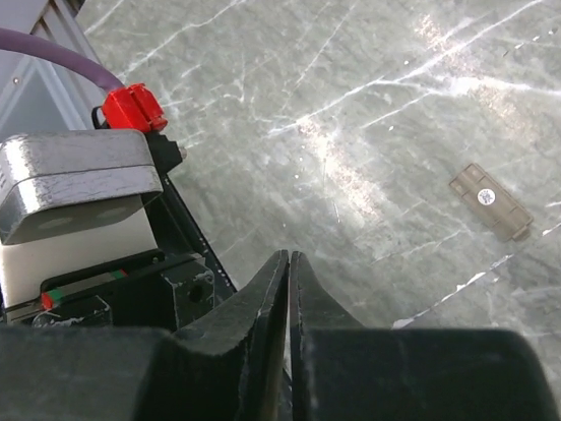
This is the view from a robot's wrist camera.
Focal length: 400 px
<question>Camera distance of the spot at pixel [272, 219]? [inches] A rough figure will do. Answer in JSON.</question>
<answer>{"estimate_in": 14}</answer>
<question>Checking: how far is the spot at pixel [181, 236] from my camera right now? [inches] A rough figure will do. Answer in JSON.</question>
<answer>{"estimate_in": 16}</answer>
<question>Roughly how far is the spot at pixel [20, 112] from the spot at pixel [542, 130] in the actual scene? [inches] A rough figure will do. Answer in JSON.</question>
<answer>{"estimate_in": 24}</answer>
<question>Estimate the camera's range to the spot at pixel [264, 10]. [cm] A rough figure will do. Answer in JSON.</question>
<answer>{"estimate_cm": 36}</answer>
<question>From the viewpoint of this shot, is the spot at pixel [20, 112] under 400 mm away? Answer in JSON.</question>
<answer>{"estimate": false}</answer>
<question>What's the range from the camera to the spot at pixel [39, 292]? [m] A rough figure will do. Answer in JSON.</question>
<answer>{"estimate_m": 0.15}</answer>
